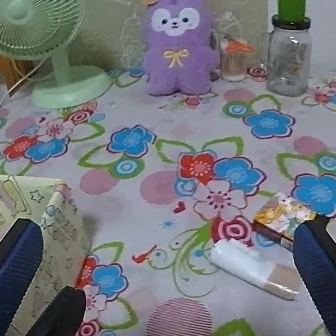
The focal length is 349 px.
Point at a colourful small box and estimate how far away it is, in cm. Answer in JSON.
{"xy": [283, 214], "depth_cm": 34.6}
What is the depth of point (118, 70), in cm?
78.7
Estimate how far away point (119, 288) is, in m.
0.315
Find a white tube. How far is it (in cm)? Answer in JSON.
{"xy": [252, 270], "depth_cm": 30.3}
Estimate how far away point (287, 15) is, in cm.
55.3
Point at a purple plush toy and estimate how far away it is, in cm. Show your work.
Pixel: (179, 48)
Opposite edges: (145, 41), (214, 40)
Apparent span = sqrt((214 - 145)^2 + (41 - 40)^2) = 69 px
Actual span ≈ 13.3 cm
Distance from the camera = focal length * actual span / apparent span = 349 * 13.3 / 69 = 67.3 cm
